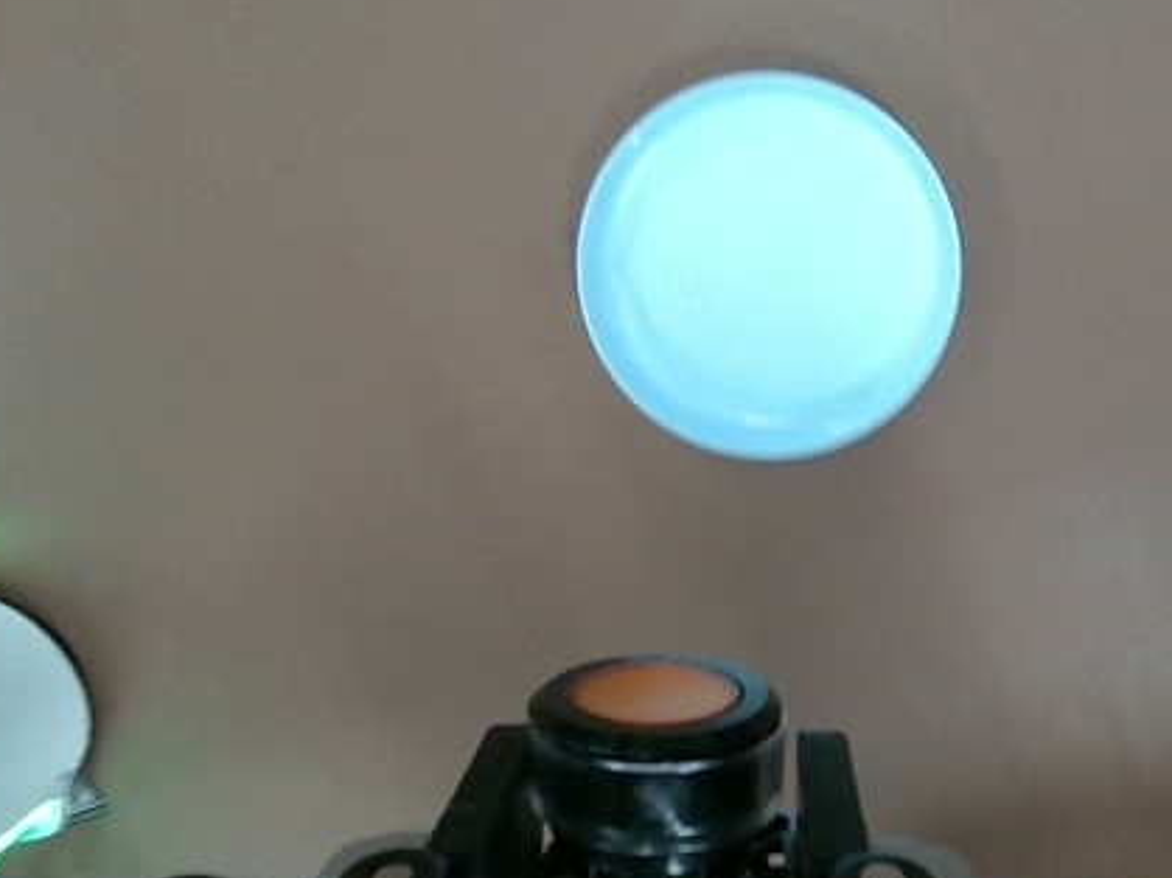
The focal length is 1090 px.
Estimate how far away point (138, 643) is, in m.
0.629
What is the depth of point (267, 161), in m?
0.547
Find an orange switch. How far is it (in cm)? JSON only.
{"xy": [654, 755], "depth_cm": 14.0}
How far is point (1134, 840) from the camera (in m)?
0.619
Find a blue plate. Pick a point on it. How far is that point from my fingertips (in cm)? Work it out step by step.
Where the fingertips would meet: pixel (664, 826), depth ≈ 16.4 cm
Blue plate: pixel (772, 267), depth ≈ 54.1 cm
Ahead = object depth - fingertip depth = 54.1 - 16.4 = 37.7 cm
Right of the fingertips ≈ 3.0 cm
Down from the fingertips ≈ -13.6 cm
Straight-line distance = sqrt(ahead^2 + right^2 + down^2) = sqrt(37.7^2 + 3.0^2 + (-13.6)^2) = 40.2 cm
